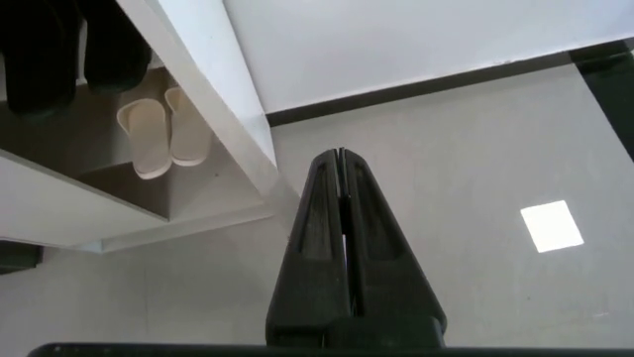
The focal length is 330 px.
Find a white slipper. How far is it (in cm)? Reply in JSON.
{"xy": [142, 118], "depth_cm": 63.6}
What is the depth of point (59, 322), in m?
0.895
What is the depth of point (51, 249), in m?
0.955
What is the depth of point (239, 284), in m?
0.899
